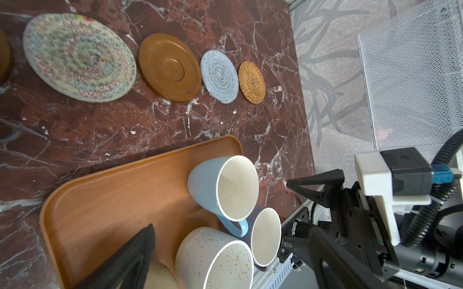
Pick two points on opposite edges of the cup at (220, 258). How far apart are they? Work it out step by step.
True size ≈ 11.3 cm
Endpoints: (175, 258), (252, 258)
Apparent size = 252 − 175 = 77 px
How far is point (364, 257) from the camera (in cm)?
16.0
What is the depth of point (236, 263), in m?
0.258
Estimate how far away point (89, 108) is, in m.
0.209
